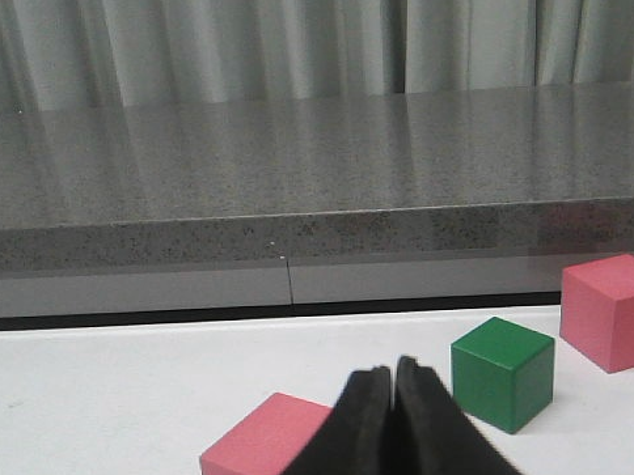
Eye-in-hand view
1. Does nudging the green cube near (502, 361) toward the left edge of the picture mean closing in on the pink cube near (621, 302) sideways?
No.
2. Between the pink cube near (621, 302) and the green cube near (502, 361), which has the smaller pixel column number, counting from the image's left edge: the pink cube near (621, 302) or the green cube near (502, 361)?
The green cube.
